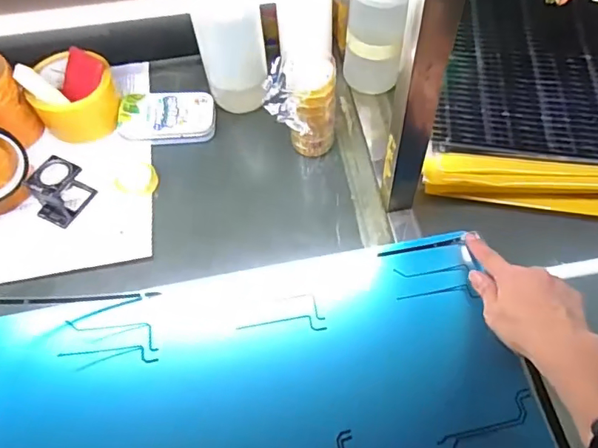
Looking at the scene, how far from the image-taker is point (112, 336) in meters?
0.50

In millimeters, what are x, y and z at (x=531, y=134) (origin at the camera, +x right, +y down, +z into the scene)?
(277, -107, 585)

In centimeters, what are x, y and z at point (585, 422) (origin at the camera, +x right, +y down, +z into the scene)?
(19.2, 13.3, 32.8)

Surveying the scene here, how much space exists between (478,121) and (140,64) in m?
0.45

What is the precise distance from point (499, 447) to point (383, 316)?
151 mm

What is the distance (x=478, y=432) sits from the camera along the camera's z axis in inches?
16.83

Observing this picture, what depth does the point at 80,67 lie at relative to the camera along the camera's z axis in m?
0.62

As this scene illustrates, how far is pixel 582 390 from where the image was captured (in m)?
0.34

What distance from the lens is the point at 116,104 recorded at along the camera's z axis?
2.068 ft

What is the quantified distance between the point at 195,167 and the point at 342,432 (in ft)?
1.11

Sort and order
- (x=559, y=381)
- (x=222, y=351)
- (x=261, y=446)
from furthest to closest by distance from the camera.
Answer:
(x=222, y=351), (x=261, y=446), (x=559, y=381)

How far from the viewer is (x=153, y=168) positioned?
0.61m

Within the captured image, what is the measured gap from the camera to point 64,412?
472 mm

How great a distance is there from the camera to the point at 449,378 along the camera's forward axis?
0.45 meters

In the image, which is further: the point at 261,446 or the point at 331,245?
the point at 331,245

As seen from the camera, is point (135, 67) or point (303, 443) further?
point (135, 67)

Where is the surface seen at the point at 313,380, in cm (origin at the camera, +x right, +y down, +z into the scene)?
(1.4, 14.4, 46.8)

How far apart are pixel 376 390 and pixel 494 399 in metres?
0.10

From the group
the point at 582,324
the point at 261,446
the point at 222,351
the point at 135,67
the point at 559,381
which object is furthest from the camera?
the point at 135,67

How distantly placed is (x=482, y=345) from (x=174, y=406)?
0.29m

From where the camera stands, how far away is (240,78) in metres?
0.61

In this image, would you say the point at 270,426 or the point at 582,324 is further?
the point at 270,426

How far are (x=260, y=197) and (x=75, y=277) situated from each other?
212 millimetres
